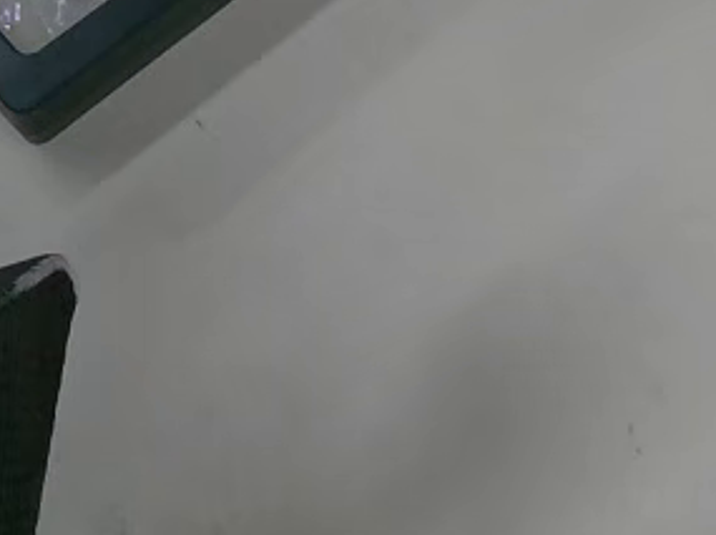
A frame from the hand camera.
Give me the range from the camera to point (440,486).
As far as I can tell, point (440,486) is 156 millimetres from the camera.

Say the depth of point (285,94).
The z-distance from the camera to point (285,94) is 164 millimetres.

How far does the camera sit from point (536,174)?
Point (536,174) has a depth from the camera of 169 millimetres.

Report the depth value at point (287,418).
Relative to the camera, point (287,418) sits at a depth of 154 millimetres.

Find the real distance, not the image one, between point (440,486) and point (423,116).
Going straight from point (440,486) to point (423,116) covers 61 millimetres.

